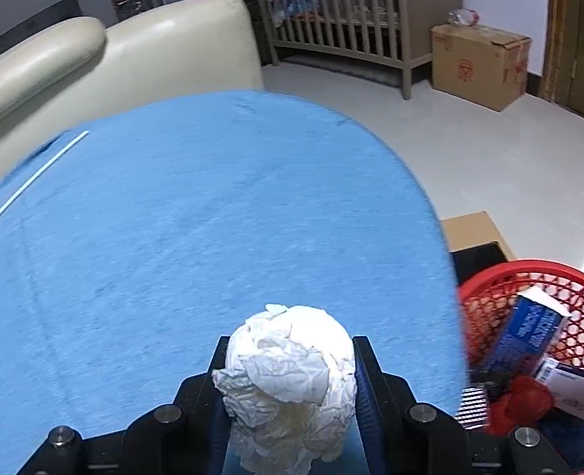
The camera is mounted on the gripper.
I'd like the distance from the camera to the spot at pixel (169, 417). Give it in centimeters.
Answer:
About 7.2 centimeters
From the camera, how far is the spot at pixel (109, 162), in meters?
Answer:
About 0.497 meters
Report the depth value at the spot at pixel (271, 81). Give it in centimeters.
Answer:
About 229.6 centimeters
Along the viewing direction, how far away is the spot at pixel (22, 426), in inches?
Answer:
About 8.1 inches
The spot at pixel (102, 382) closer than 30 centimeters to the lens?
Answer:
Yep
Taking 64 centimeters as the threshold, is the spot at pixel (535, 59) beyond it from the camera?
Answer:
Yep
